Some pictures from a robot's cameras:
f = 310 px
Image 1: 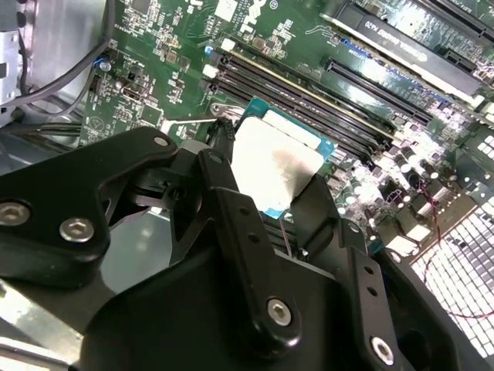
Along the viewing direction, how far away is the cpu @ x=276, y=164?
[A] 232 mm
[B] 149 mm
B
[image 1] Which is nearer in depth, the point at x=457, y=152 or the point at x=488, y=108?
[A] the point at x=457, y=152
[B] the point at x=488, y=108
B
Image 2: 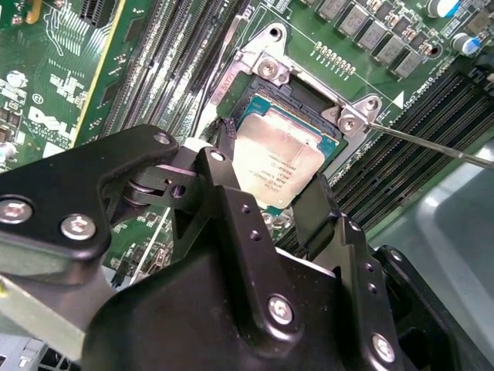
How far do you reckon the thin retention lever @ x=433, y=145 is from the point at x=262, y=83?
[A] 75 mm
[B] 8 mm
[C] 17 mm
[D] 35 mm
A
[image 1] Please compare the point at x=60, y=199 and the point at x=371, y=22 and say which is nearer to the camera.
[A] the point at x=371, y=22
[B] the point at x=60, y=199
B
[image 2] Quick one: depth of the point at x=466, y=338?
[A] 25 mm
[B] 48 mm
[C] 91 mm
C
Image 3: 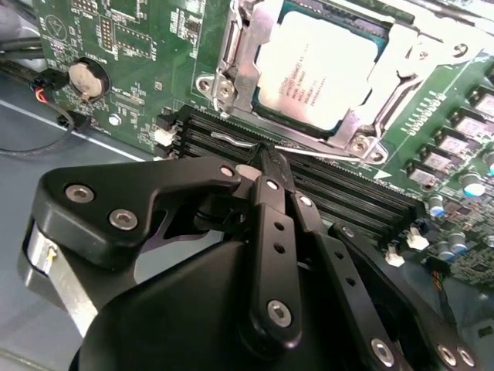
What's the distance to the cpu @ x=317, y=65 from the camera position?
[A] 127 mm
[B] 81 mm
A
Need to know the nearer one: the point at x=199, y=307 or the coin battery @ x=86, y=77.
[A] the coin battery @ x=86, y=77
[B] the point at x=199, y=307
B
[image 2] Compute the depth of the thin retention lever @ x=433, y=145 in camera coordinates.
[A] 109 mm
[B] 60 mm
A
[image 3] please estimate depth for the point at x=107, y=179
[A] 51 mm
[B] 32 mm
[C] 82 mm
C
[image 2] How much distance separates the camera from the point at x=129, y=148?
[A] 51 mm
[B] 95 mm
B
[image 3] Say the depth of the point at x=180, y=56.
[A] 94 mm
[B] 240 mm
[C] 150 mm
C
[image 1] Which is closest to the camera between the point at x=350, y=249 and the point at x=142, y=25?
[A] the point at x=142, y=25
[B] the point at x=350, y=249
B
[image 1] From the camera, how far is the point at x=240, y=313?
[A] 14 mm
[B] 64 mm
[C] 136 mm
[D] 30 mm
B
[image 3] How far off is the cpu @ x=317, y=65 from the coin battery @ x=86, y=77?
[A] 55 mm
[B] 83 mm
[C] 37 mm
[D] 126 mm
D
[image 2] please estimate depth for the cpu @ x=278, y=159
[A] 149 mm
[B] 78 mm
A
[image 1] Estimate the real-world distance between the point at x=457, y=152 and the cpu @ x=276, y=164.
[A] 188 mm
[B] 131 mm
A
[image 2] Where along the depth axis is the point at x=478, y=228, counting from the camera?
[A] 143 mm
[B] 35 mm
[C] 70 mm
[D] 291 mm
A
